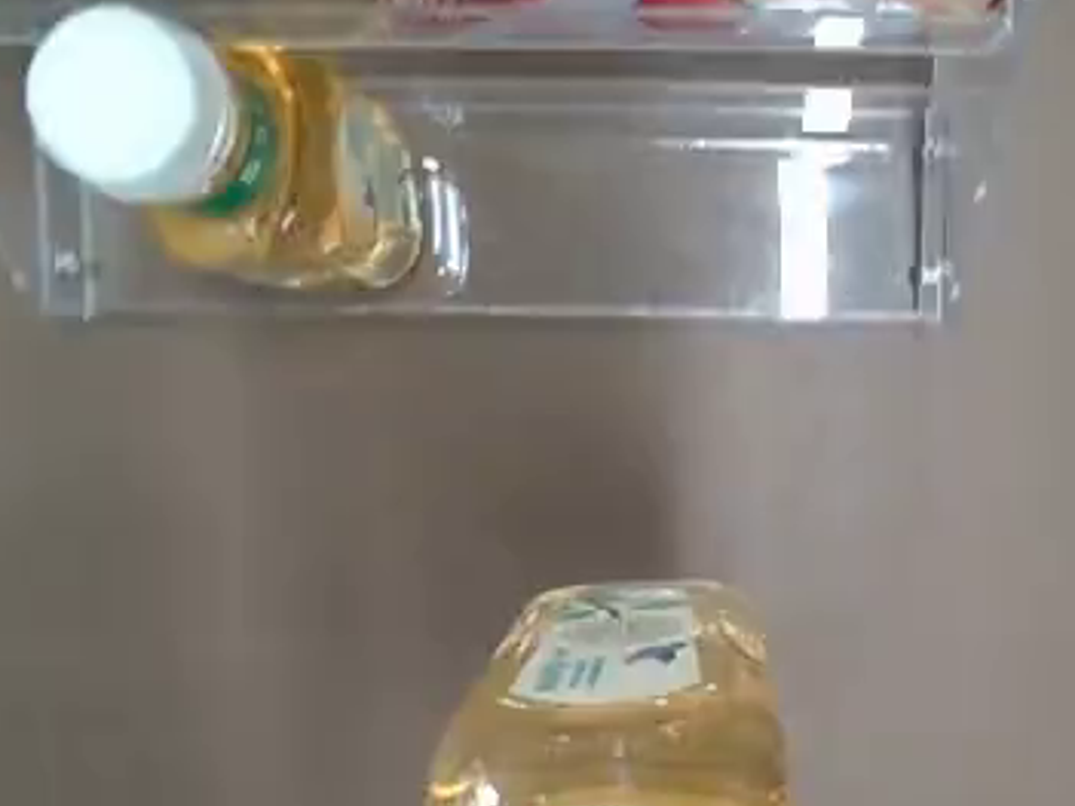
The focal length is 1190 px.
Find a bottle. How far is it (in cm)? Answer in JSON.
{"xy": [271, 176], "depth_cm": 30.5}
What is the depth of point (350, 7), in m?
0.326
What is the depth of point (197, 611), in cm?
44.0
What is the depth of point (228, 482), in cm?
43.3
